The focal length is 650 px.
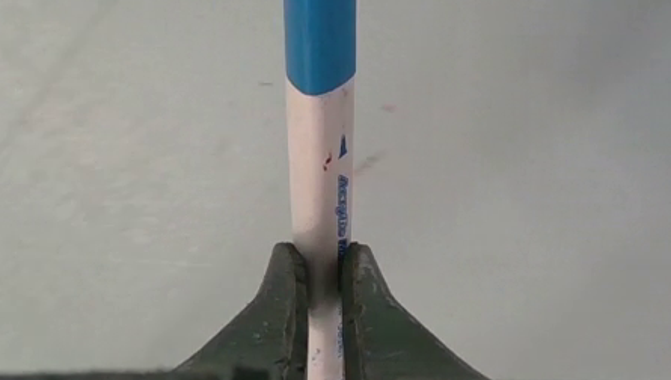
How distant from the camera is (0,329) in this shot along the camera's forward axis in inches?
11.46

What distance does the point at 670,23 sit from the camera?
22.3cm

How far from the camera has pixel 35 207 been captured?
27.1 centimetres

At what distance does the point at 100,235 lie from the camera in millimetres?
272

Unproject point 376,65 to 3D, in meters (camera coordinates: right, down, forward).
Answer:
(0.015, -0.046, 0.238)

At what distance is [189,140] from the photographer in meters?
0.26

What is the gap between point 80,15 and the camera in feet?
0.80

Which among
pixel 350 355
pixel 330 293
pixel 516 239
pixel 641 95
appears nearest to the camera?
pixel 350 355

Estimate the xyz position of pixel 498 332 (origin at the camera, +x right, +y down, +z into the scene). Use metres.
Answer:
(0.066, 0.058, 0.265)

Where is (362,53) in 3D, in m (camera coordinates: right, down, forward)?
(0.010, -0.050, 0.237)

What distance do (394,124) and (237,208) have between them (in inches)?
2.81

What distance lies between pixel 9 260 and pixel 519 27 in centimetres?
23.0

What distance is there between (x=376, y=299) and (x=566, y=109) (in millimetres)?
157

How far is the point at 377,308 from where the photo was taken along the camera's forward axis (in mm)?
102

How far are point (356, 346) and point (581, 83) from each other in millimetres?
177

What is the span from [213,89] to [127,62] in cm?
3.5

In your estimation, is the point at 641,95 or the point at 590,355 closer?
the point at 641,95

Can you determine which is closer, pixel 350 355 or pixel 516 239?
pixel 350 355

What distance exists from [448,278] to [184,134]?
119 mm

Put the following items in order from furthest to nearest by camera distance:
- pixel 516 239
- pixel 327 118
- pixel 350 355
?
pixel 516 239
pixel 327 118
pixel 350 355

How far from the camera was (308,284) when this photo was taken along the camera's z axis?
0.426 feet

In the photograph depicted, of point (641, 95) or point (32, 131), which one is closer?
point (641, 95)

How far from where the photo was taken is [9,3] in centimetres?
24.6
